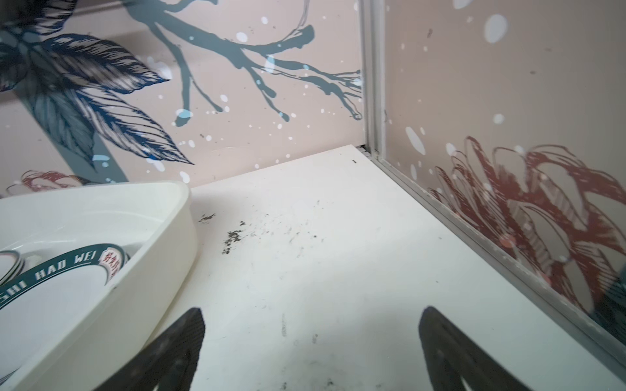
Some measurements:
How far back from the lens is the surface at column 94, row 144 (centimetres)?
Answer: 44.6
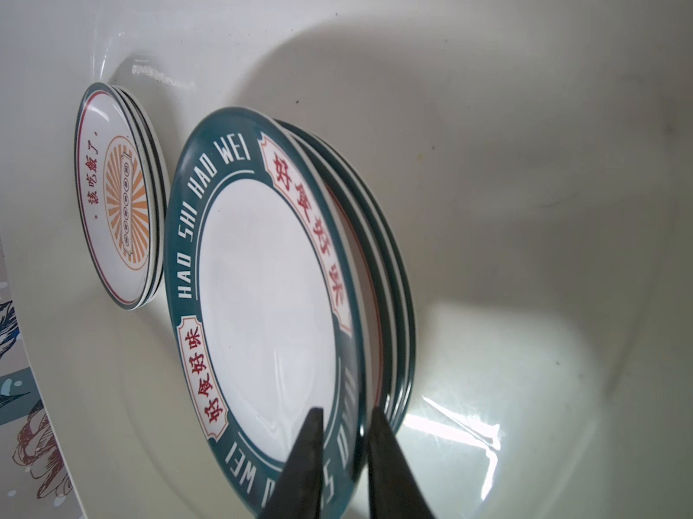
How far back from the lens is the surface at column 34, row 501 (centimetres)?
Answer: 58.4
